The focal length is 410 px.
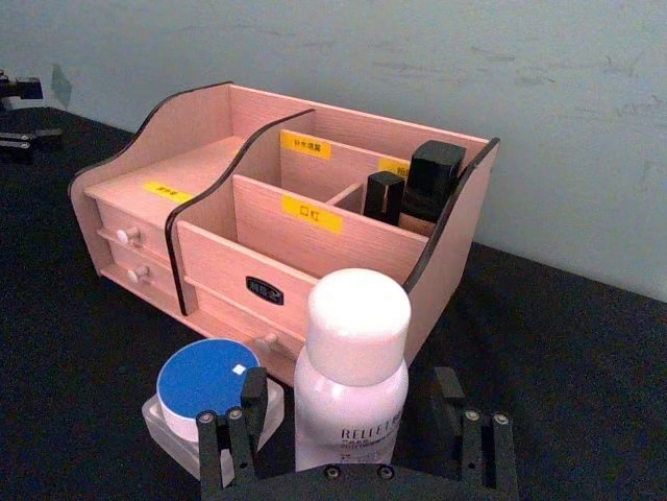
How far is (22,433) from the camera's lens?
0.800 feet

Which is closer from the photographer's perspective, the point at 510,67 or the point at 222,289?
the point at 222,289

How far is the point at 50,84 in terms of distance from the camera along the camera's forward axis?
2.468ft

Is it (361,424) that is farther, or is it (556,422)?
(556,422)

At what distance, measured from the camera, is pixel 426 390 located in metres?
0.28

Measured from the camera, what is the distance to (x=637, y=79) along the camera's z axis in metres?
0.32

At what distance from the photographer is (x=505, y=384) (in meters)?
0.29

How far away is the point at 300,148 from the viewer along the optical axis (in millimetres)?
339

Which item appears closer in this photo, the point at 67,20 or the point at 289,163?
the point at 289,163

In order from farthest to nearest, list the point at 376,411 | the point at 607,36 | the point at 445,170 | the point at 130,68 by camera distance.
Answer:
1. the point at 130,68
2. the point at 607,36
3. the point at 445,170
4. the point at 376,411

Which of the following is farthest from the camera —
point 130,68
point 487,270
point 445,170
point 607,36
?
point 130,68

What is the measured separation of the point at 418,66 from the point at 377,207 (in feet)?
0.67

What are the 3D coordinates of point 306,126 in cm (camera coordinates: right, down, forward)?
(-2.2, -11.3, 37.3)

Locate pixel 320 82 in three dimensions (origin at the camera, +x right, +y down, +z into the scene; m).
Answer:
(-0.012, -0.192, 0.468)

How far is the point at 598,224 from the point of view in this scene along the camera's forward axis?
1.267 ft

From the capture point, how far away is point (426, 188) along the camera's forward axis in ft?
0.83

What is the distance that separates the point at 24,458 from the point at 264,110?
1.089ft

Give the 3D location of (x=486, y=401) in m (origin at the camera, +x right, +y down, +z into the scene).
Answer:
(0.105, 0.101, 0.275)

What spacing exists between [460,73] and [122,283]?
1.191 feet

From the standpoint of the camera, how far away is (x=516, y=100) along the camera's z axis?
37.4 centimetres

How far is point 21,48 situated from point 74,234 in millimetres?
566

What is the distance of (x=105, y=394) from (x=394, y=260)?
209 millimetres

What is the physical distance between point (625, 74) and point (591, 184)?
9.3 centimetres
